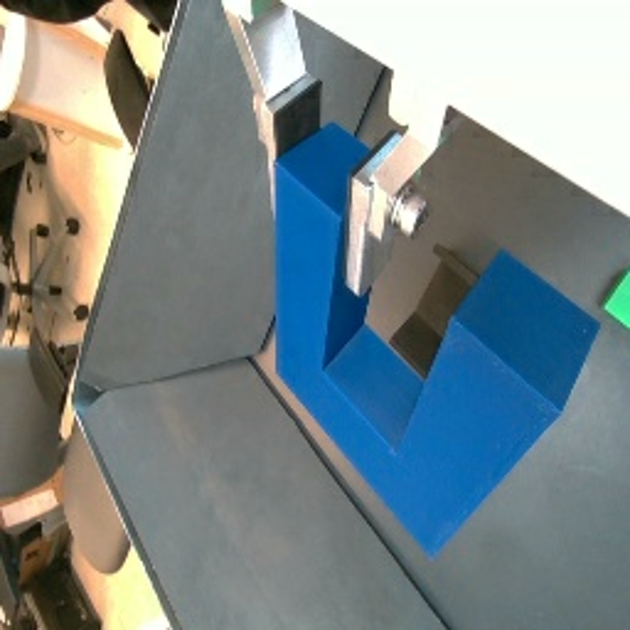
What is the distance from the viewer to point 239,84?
41.6 cm

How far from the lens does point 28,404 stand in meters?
1.554

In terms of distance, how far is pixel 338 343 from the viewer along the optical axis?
166mm

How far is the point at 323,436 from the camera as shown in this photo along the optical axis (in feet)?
1.541

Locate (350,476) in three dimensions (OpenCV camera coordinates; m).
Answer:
(0.050, 0.143, 0.451)

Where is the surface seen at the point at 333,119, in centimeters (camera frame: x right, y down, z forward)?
(2.9, -16.6, 43.3)

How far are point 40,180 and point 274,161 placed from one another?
349.5cm

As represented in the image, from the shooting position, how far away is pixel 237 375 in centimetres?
52.0

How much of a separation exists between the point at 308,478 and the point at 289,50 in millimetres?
391

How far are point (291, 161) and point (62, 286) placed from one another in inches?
122.41

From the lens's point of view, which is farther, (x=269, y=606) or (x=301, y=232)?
(x=269, y=606)

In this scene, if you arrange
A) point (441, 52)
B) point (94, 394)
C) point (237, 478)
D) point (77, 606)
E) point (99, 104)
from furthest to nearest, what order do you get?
point (77, 606) > point (99, 104) > point (94, 394) > point (237, 478) > point (441, 52)

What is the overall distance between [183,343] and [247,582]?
0.232 metres

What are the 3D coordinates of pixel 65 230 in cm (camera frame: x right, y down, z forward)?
(-169.2, -44.2, 265.2)

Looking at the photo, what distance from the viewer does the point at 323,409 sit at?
18.0 centimetres

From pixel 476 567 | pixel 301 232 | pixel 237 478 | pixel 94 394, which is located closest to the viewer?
pixel 301 232

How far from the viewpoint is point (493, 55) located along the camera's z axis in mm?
67

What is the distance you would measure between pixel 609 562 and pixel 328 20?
0.396 metres

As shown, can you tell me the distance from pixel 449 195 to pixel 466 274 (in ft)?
0.278

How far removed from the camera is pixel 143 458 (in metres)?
0.471

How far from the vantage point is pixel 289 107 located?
0.414ft

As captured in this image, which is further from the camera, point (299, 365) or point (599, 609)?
point (599, 609)

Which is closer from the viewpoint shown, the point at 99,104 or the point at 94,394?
the point at 94,394
